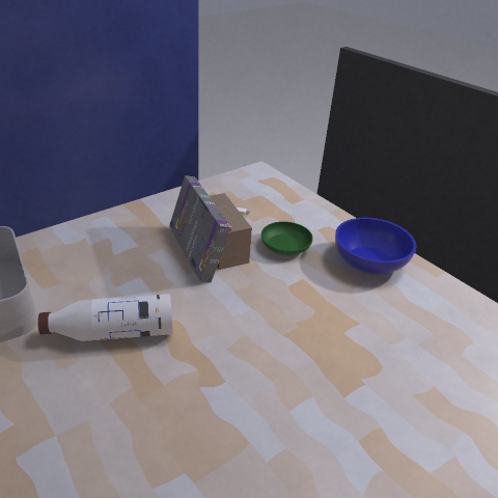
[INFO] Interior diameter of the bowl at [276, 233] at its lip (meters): 0.086
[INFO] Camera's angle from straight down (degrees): 54
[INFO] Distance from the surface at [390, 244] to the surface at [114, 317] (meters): 0.494
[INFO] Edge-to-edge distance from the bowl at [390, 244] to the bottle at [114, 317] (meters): 0.293
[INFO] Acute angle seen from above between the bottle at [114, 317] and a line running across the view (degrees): 11
